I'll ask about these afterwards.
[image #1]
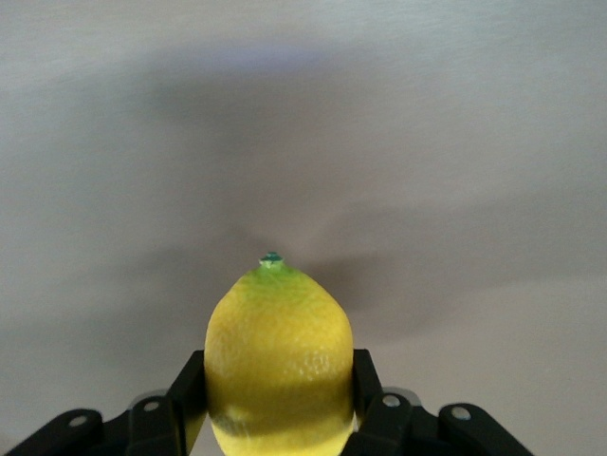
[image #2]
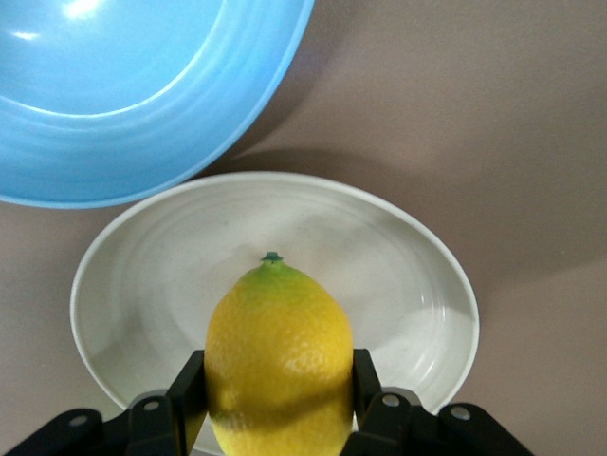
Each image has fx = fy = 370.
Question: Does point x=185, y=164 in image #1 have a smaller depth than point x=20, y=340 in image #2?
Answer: Yes

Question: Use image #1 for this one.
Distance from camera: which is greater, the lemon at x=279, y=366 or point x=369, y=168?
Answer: point x=369, y=168

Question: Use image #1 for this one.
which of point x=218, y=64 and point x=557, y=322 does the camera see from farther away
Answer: point x=557, y=322

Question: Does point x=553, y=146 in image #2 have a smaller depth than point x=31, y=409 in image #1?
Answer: Yes

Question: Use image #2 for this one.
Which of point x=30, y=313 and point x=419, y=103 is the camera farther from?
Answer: point x=30, y=313

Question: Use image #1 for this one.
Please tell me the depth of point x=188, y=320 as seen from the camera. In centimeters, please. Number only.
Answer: 22.8

